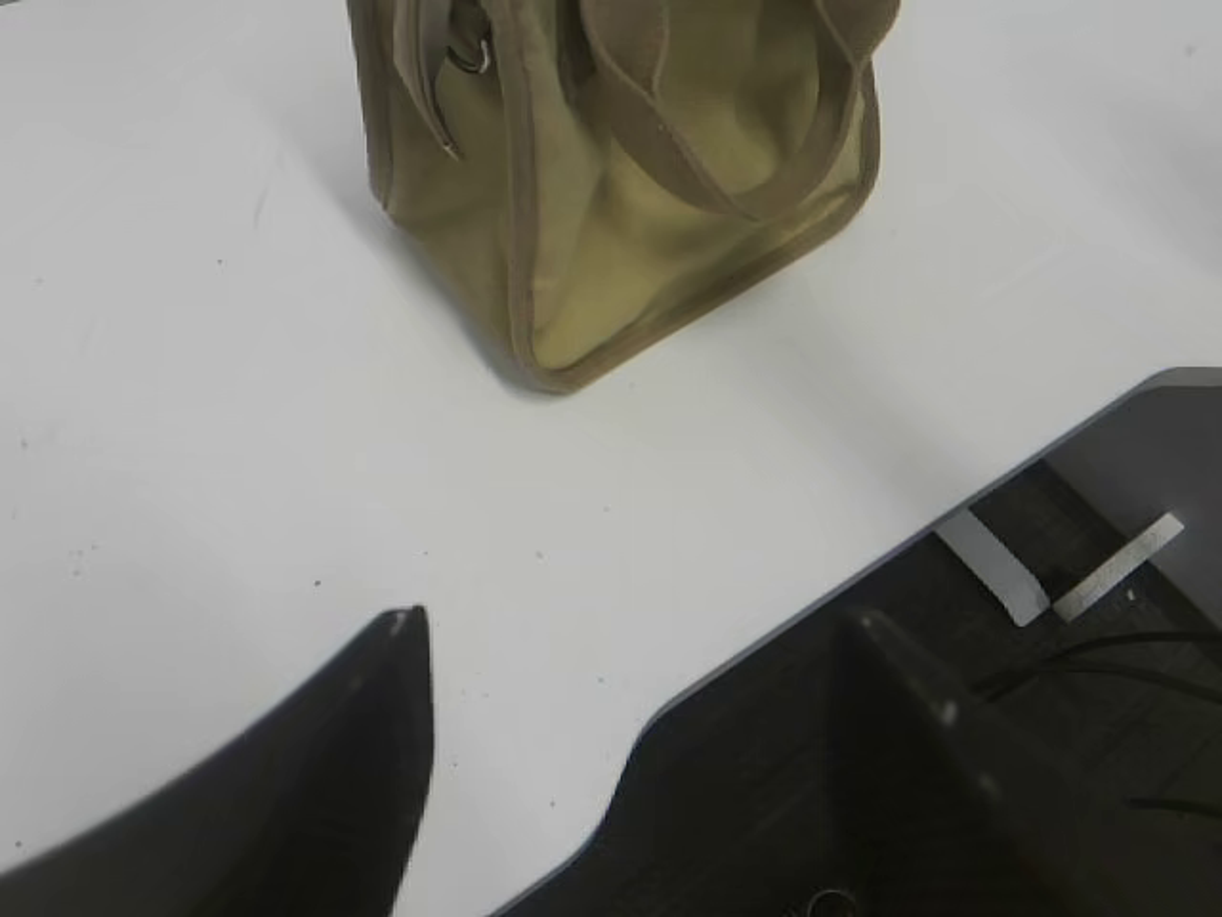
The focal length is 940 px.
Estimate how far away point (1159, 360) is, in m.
0.447
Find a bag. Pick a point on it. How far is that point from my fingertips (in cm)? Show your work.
Where the fingertips would meet: pixel (632, 704), depth ≈ 12.0 cm
Bag: pixel (604, 167), depth ≈ 36.1 cm
Ahead = object depth − fingertip depth = 36.1 − 12.0 = 24.1 cm
Right of the fingertips ≈ -0.5 cm
Down from the fingertips ≈ -13.5 cm
Distance = √(ahead² + right² + down²) = √(24.1² + (-0.5)² + (-13.5)²) = 27.6 cm
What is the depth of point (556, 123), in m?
0.327
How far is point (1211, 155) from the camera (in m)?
0.537
